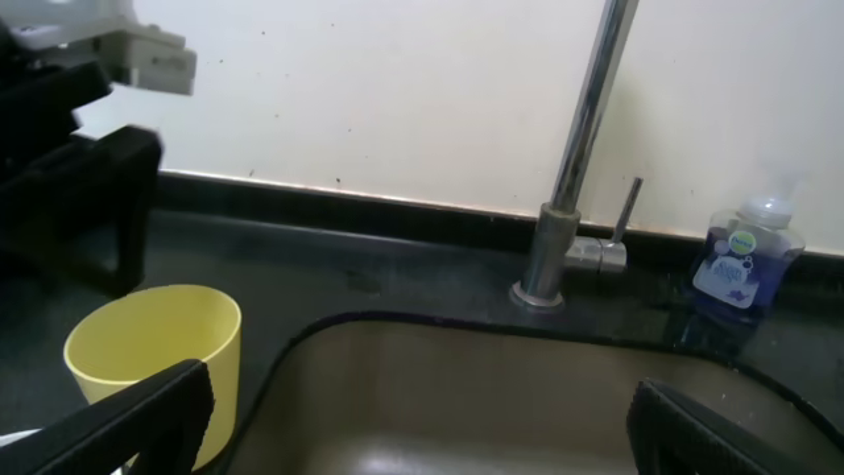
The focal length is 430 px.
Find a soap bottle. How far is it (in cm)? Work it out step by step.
Location: (752, 248)
Opposite edges: (724, 318), (772, 194)
Span in pixels = √((772 − 724)² + (318 − 194)²) = 133 px
True span ≈ 13.1 cm
Distance = focal length × true span / span in pixels = 430 × 13.1 / 133 = 42.4 cm
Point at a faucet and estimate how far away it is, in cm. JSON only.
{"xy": [561, 250], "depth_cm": 39.9}
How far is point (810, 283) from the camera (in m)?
0.522
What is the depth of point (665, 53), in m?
0.433
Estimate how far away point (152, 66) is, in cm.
21.5
